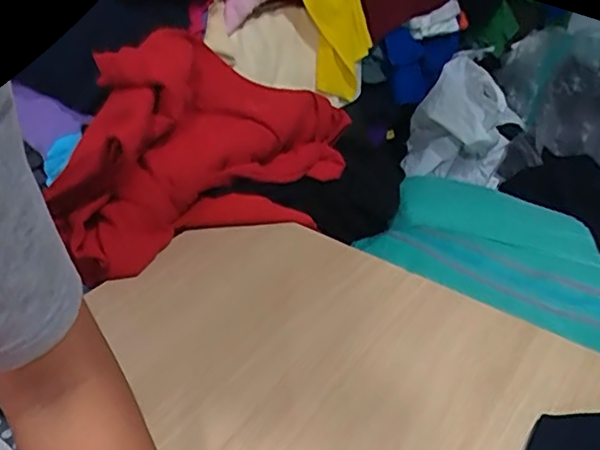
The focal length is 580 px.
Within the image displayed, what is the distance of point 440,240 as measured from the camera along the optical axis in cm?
101.9

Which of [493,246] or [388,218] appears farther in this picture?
[388,218]

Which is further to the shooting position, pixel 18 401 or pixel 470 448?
pixel 470 448

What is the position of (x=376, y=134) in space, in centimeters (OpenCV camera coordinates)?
(17.1, -20.3, 131.7)

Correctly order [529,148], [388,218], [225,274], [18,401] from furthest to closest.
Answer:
1. [529,148]
2. [388,218]
3. [225,274]
4. [18,401]

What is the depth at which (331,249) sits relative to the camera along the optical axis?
2.699 feet

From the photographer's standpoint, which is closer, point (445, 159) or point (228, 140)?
point (228, 140)

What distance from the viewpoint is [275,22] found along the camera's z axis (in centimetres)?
121.3

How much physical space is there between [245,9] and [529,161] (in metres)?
0.730

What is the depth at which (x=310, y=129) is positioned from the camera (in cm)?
104.9

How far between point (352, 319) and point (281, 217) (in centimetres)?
22.9

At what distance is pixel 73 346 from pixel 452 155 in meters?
1.170

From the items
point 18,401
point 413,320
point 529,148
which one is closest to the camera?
point 18,401

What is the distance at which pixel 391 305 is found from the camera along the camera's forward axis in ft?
2.339

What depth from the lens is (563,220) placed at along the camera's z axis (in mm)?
1063

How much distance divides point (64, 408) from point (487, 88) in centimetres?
131.2

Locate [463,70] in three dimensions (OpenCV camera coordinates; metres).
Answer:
(0.412, -0.388, 1.474)

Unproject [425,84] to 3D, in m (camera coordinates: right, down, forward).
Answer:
(0.328, -0.366, 1.529)

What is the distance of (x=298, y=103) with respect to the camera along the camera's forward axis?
1.075m

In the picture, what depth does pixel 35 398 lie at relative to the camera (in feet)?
1.180

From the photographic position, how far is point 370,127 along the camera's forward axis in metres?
1.301

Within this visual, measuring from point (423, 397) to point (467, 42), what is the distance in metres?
1.666

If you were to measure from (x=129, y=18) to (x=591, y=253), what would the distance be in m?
0.917
